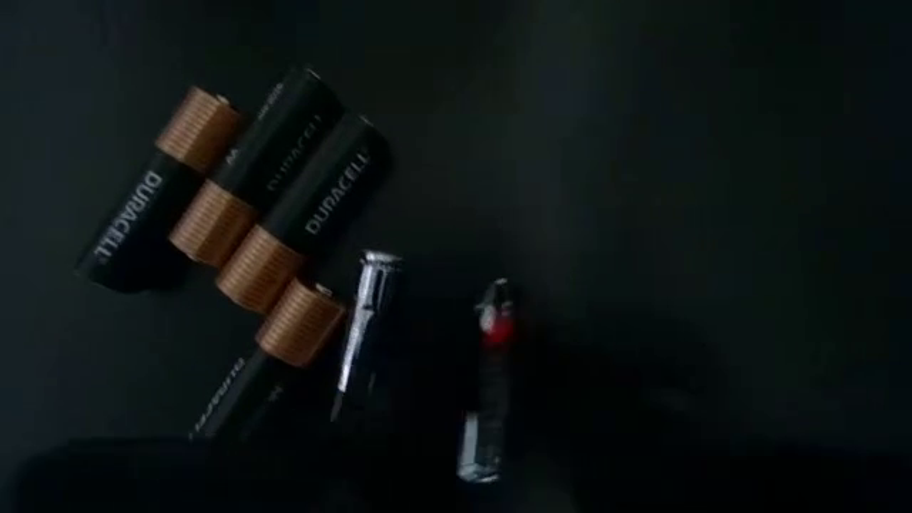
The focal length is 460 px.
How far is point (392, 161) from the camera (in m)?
0.109
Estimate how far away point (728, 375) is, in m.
0.104
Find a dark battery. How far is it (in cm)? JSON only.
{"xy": [302, 109], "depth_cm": 10.2}
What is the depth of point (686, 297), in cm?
10.6
